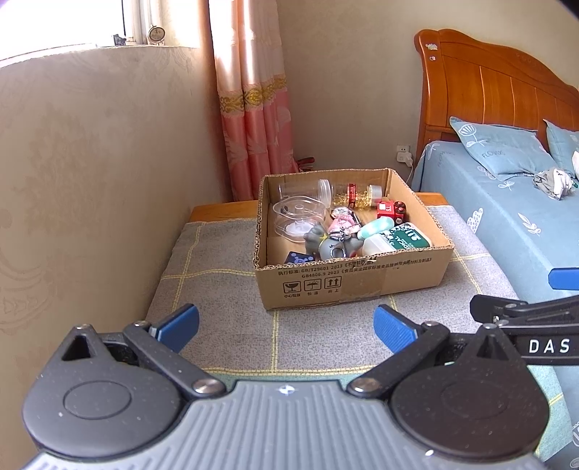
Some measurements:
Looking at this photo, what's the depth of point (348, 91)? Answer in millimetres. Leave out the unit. 1227
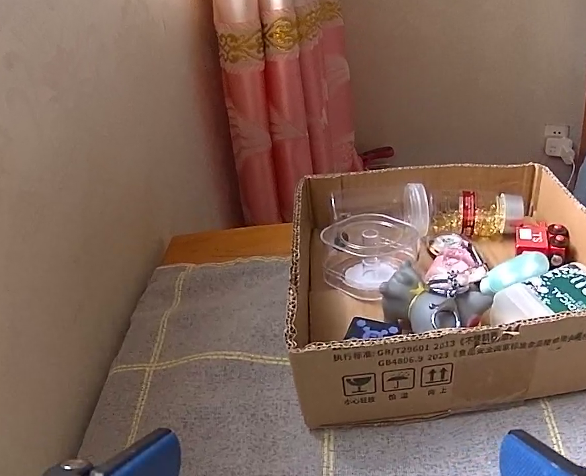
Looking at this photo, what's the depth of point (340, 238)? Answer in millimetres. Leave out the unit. 424
